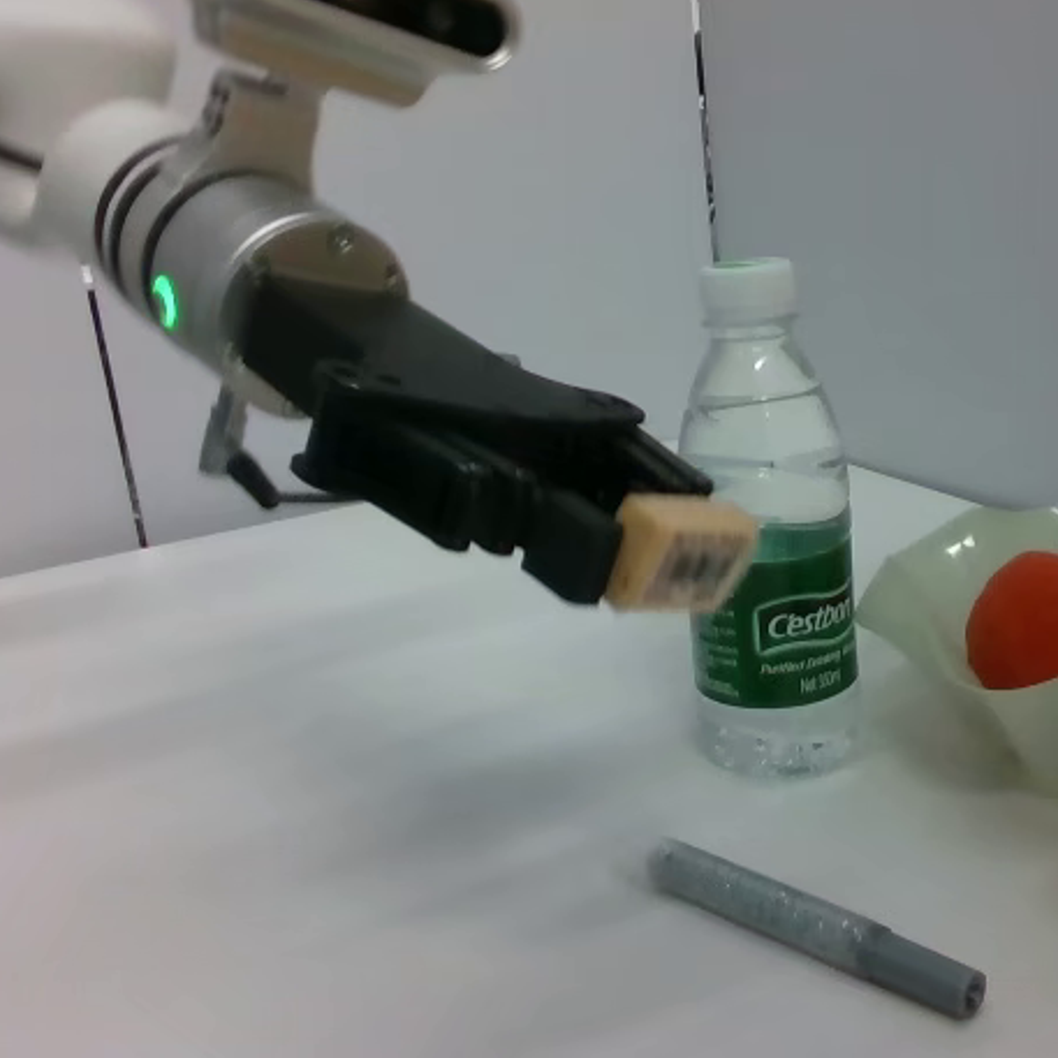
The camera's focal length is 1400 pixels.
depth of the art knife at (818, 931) 38.3 cm.
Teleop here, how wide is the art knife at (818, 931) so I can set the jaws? 1.5 cm.
